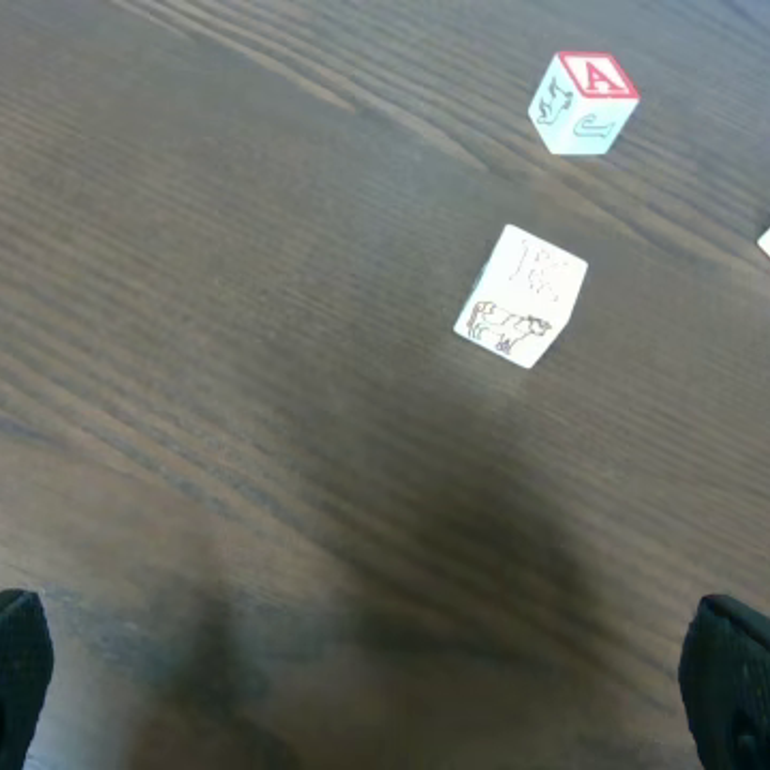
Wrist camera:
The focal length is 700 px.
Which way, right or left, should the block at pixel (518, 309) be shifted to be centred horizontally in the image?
left
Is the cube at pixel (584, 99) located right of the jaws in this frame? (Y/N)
Y
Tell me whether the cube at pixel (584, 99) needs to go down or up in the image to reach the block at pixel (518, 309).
down
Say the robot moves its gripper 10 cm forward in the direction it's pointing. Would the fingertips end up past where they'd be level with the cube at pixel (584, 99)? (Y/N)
N
